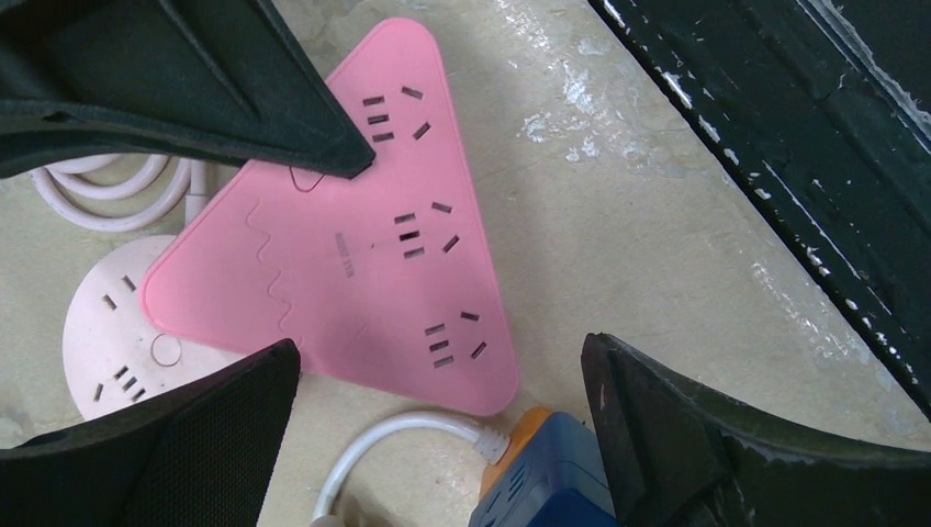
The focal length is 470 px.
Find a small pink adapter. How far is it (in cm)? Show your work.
Location: (331, 262)
Endpoints: (278, 166), (515, 389)
Size in the image = sqrt((515 - 278)**2 + (389 - 166)**2) = 325 px
Real size ~ 11.8 cm
Distance = focal length * real size / size in the image = 470 * 11.8 / 325 = 17.1 cm
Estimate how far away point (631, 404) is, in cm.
11.8
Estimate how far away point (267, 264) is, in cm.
15.2
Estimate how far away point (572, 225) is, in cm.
21.0
